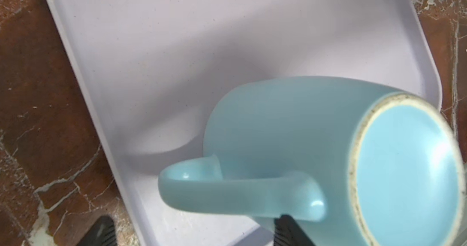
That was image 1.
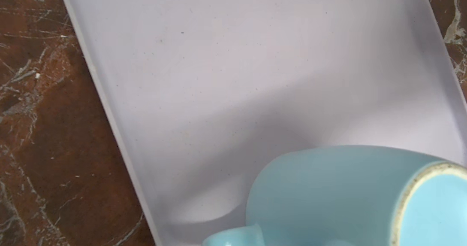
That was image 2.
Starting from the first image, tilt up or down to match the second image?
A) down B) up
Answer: B
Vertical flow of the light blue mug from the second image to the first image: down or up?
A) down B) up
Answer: B
